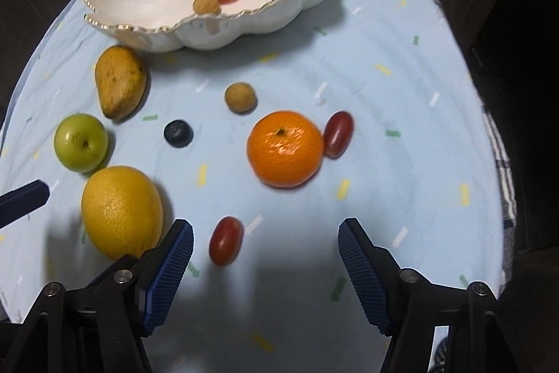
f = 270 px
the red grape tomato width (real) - 1.8 cm.
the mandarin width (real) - 4.5 cm.
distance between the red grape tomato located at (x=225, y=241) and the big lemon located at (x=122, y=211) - 6.2 cm.
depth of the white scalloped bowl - 16.9 cm.
